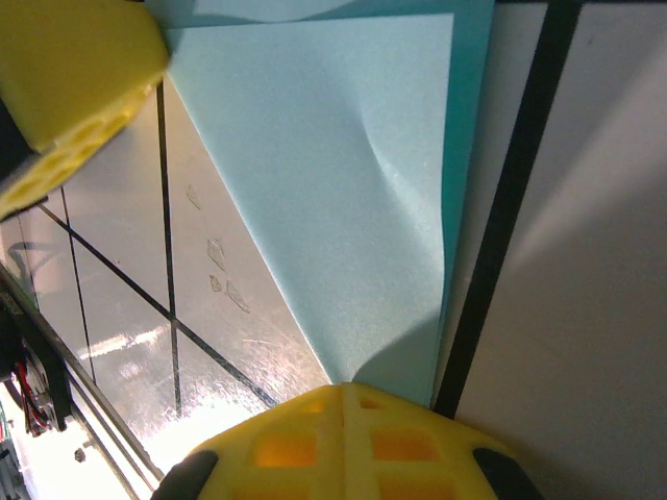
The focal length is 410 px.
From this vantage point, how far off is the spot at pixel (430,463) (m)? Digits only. 0.060
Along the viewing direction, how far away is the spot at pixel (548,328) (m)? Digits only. 0.060
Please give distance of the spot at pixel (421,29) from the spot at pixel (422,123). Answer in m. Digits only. 0.013
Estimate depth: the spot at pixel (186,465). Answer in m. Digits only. 0.061
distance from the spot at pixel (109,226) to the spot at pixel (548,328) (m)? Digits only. 0.163
